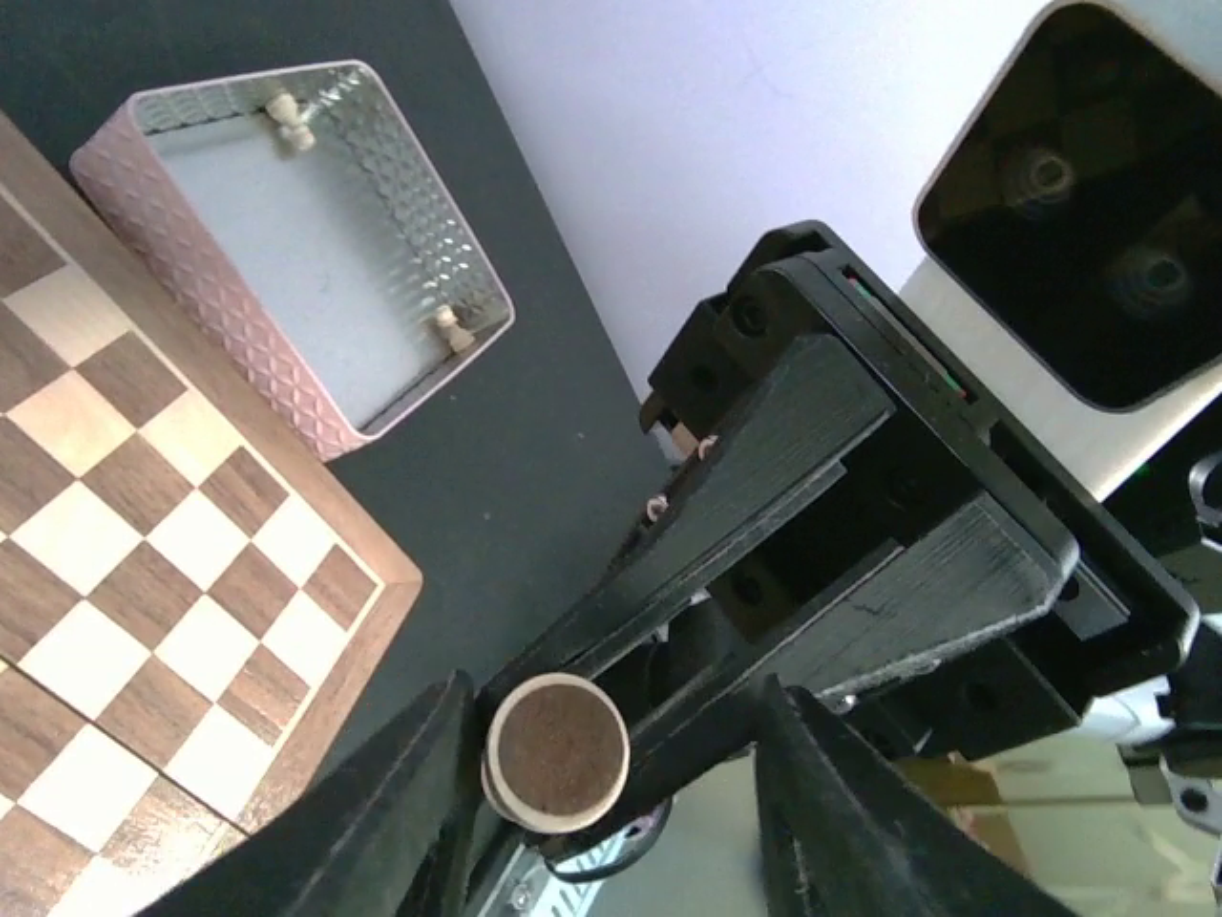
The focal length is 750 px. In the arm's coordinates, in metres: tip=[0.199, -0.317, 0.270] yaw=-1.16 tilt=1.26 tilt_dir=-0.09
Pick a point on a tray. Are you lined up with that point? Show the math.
Tray: at (210, 249)
Going straight down, the gripper lands at: (618, 721)
Offset right in the image ≈ 0.002 m
Offset up in the image ≈ 0.215 m
Image right, in the arm's axes = (cos(yaw), sin(yaw)) = (cos(-1.16), sin(-1.16)) = (0.399, -0.917)
Image up, in the arm's axes = (-sin(yaw), cos(yaw)) = (0.917, 0.399)
Move = offset right × image right + offset up × image up = 0.002 × (0.399, -0.917) + 0.215 × (0.917, 0.399) = (0.198, 0.084) m
New position = tip + move = (0.199, -0.317) + (0.198, 0.084) = (0.397, -0.233) m
Length of the move = √(0.198² + 0.084²) = 0.215 m
Lined up (within 0.02 m)? 0.215 ≥ 0.02, so no
